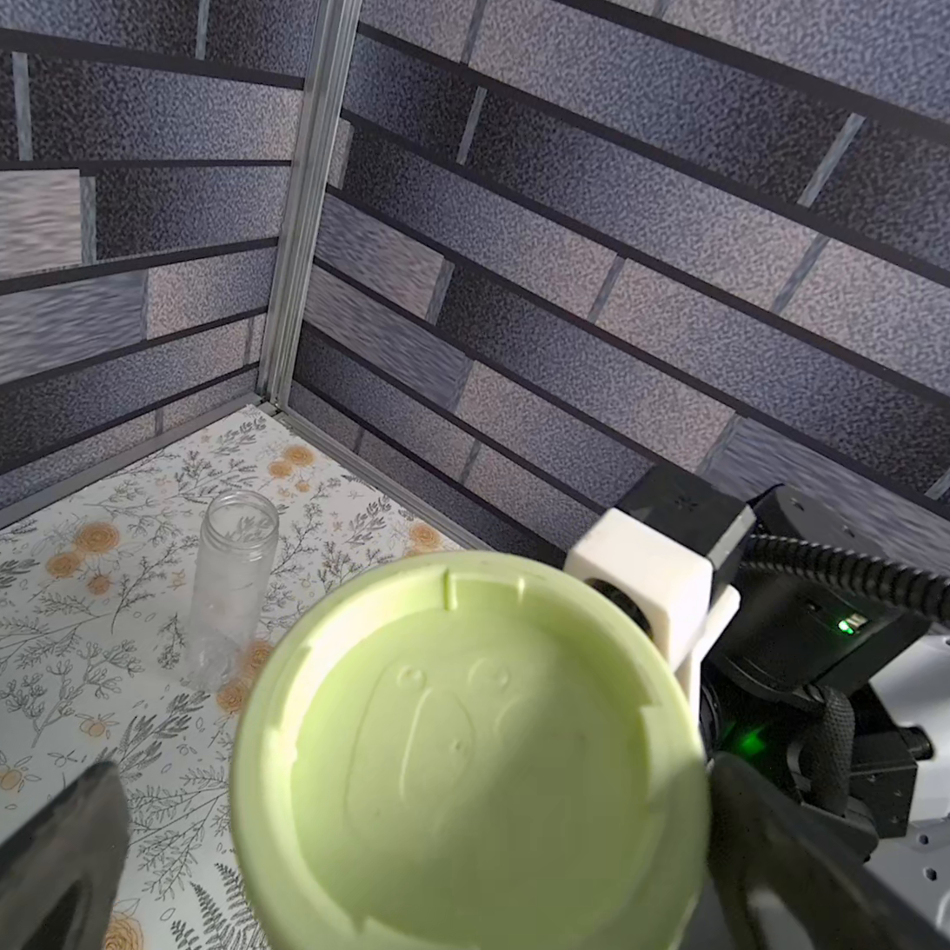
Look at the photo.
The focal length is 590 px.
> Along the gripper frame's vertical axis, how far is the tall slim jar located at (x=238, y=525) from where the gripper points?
It's 14.8 cm down.
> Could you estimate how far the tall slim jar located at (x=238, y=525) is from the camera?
Estimated at 42.3 cm.
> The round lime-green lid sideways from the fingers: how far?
Close to 1.0 cm right.
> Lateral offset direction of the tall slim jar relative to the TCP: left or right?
The answer is left.
